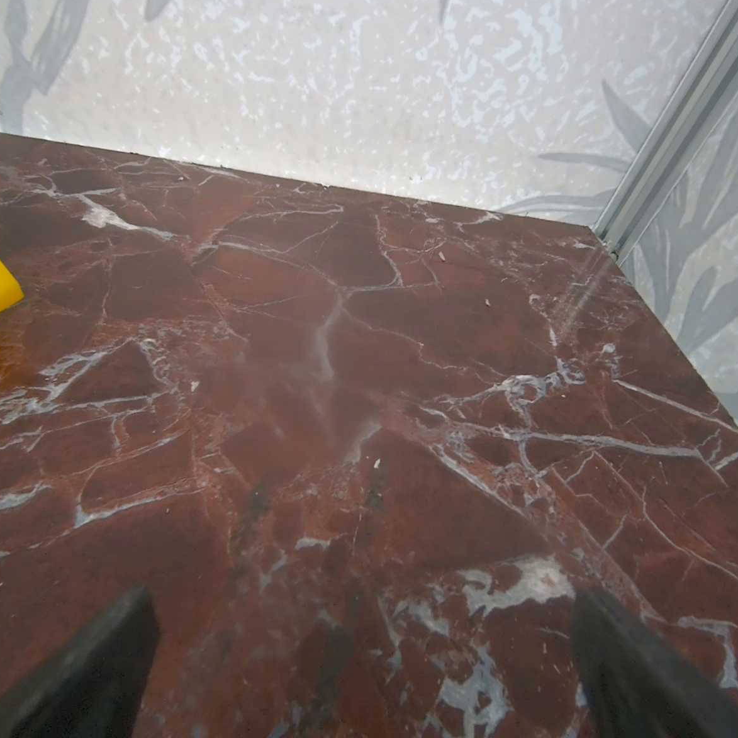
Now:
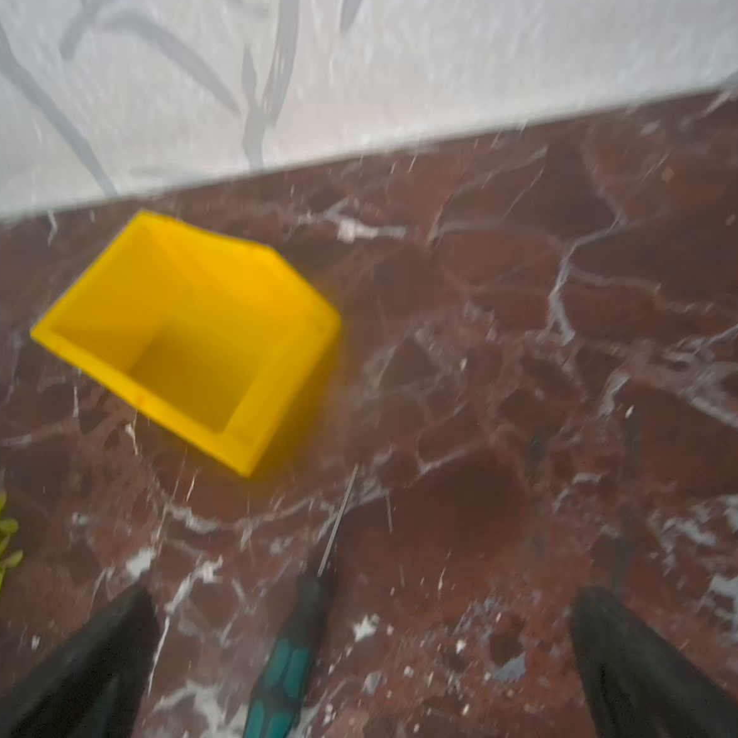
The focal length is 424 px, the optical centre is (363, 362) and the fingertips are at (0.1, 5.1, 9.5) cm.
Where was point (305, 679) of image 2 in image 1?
out of view
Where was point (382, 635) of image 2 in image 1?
out of view
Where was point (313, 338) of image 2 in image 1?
out of view
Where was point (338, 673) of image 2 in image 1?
out of view
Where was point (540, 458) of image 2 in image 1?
[260, 514]
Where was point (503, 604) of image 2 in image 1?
out of view
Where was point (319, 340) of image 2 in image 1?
out of view
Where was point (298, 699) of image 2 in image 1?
out of view
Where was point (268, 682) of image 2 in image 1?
out of view
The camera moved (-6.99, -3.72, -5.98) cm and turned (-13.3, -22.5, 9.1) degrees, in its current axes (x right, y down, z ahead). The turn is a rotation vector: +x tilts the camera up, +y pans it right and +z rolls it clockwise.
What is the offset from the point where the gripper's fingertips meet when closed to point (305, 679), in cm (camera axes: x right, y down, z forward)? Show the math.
In image 1: out of view, so can't triangulate
Depth by eye ≈ 22.3 cm
Right of the camera ≈ -3.0 cm
Down from the camera ≈ 15.6 cm
From the fingertips = (right, down, depth) − fingertips = (-3.0, 15.6, 22.3) − (0.1, 5.1, 9.5) = (-3.1, 10.5, 12.8) cm
Would closing now pinch that exact spot? no
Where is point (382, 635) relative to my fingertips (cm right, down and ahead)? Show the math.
In image 1: out of view, so can't triangulate
Depth by eye ≈ 23.3 cm
Right of the camera ≈ 1.1 cm
Down from the camera ≈ 14.0 cm
From the fingertips = (right, down, depth) − fingertips = (1.1, 14.0, 23.3) − (0.1, 5.1, 9.5) = (1.0, 8.9, 13.8) cm
Would closing now pinch that exact spot? no
